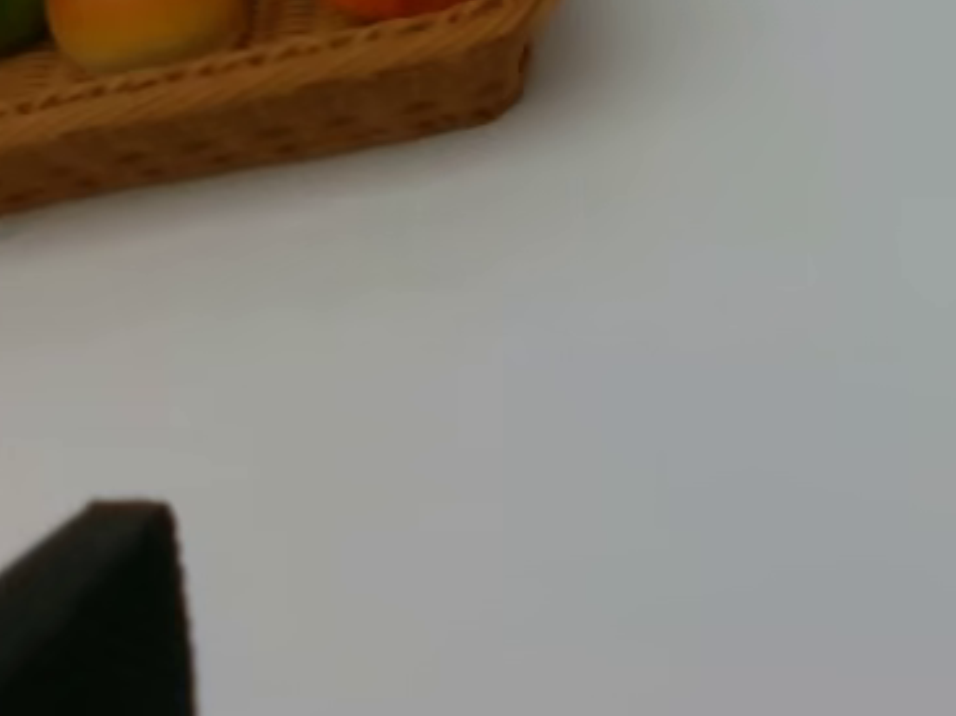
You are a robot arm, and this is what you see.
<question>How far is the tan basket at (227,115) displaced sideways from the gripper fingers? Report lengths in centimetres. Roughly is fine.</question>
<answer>left: 14</answer>
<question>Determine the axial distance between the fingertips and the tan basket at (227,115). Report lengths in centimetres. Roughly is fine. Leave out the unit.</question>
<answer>37</answer>
